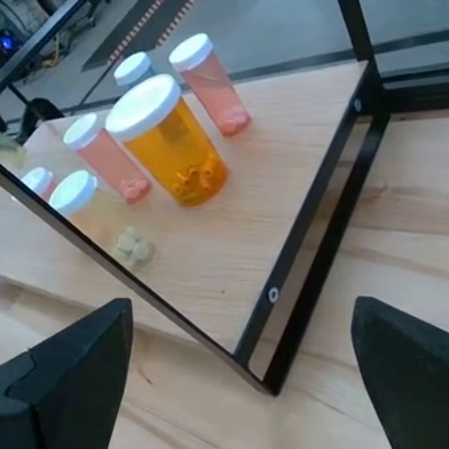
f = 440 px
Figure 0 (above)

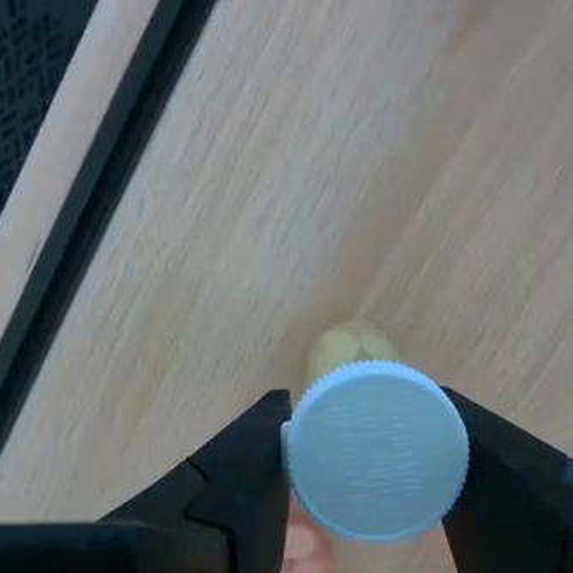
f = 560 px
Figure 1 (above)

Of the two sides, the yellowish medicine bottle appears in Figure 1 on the right.
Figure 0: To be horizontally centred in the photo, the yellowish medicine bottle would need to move right.
